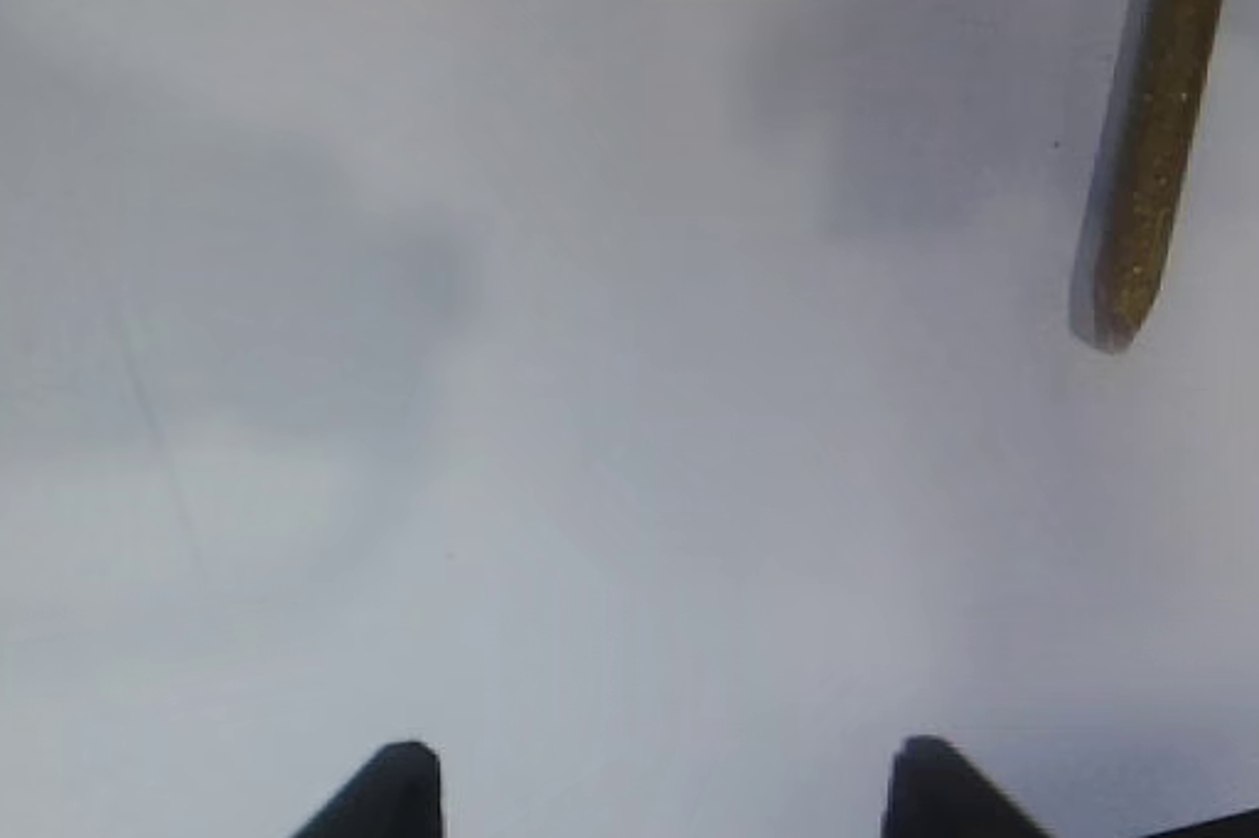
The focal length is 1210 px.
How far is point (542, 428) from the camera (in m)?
0.27
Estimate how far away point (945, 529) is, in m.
0.28
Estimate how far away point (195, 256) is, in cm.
25.6
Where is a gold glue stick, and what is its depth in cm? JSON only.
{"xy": [1154, 153], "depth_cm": 26.2}
